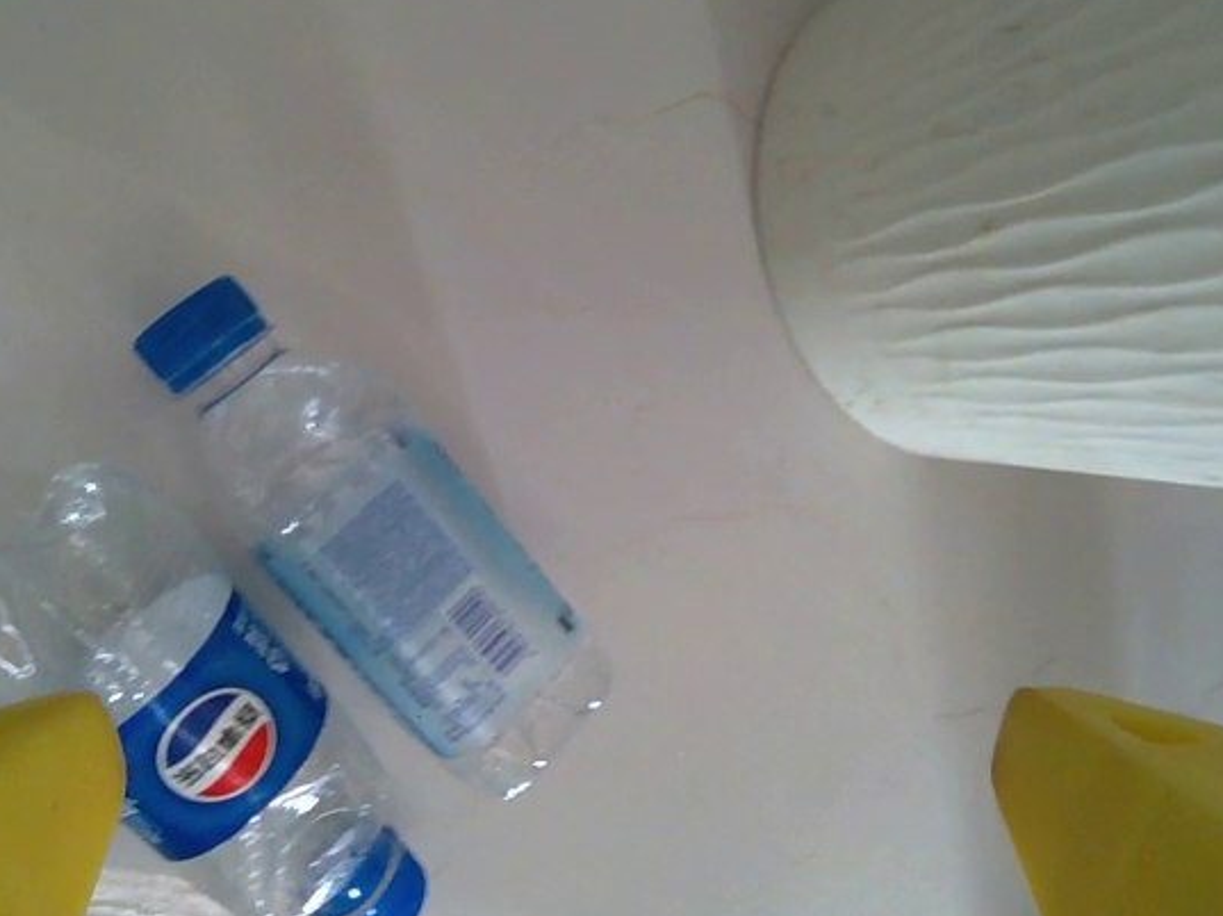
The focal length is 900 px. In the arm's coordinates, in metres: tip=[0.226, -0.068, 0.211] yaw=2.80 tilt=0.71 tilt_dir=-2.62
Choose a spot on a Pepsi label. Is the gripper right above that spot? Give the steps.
Pepsi label: pixel (199, 737)
Going straight down, the gripper lands at: (258, 578)
Gap right in the picture ≈ -0.018 m
Gap up in the picture ≈ -0.034 m
Picture right, in the arm's axes = (cos(yaw), sin(yaw)) = (cos(2.80), sin(2.80)) = (-0.942, 0.335)
Picture up, in the arm's axes = (-sin(yaw), cos(yaw)) = (-0.335, -0.942)
Move = gap right * picture right + gap up * picture up = -0.018 * (-0.942, 0.335) + (-0.034) * (-0.335, -0.942) = (0.028, 0.026) m
Target = tip + move = (0.226, -0.068) + (0.028, 0.026) = (0.254, -0.042) m
Length of the move = sqrt(0.028^2 + 0.026^2) = 0.038 m
Lined up (within 0.02 m)? 0.038 >= 0.02, so no
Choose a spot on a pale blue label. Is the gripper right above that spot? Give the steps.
Pale blue label: pixel (381, 568)
Going straight down, the gripper lands at: (258, 578)
Gap right in the picture ≈ 0.027 m
Gap up in the picture ≈ 0.002 m
Picture right, in the arm's axes = (cos(yaw), sin(yaw)) = (cos(2.80), sin(2.80)) = (-0.942, 0.335)
Picture up, in the arm's axes = (-sin(yaw), cos(yaw)) = (-0.335, -0.942)
Move = gap right * picture right + gap up * picture up = 0.027 * (-0.942, 0.335) + 0.002 * (-0.335, -0.942) = (-0.026, 0.007) m
Target = tip + move = (0.226, -0.068) + (-0.026, 0.007) = (0.200, -0.061) m
Length of the move = sqrt((-0.026)^2 + 0.007^2) = 0.027 m
Lined up (within 0.02 m)? 0.027 >= 0.02, so no
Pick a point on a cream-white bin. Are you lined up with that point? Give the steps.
Cream-white bin: pixel (1041, 201)
Going straight down, the gripper lands at: (258, 578)
Gap right in the picture ≈ 0.194 m
Gap up in the picture ≈ 0.100 m
Picture right, in the arm's axes = (cos(yaw), sin(yaw)) = (cos(2.80), sin(2.80)) = (-0.942, 0.335)
Picture up, in the arm's axes = (-sin(yaw), cos(yaw)) = (-0.335, -0.942)
Move = gap right * picture right + gap up * picture up = 0.194 * (-0.942, 0.335) + 0.100 * (-0.335, -0.942) = (-0.216, -0.029) m
Target = tip + move = (0.226, -0.068) + (-0.216, -0.029) = (0.010, -0.097) m
Length of the move = sqrt((-0.216)^2 + (-0.029)^2) = 0.218 m
Lined up (within 0.02 m)? 0.218 >= 0.02, so no
